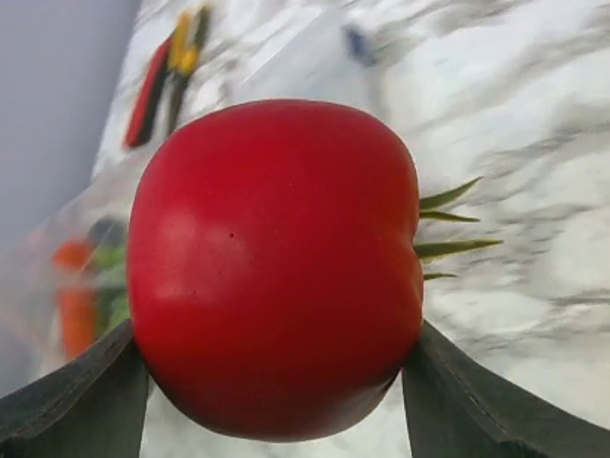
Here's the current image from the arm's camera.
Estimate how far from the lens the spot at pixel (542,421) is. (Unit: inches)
3.1 in
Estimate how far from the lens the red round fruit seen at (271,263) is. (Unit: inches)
4.2 in
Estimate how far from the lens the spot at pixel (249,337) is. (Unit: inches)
4.3 in
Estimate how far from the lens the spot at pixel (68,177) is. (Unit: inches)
34.1 in
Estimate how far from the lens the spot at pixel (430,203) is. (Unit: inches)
15.1 in
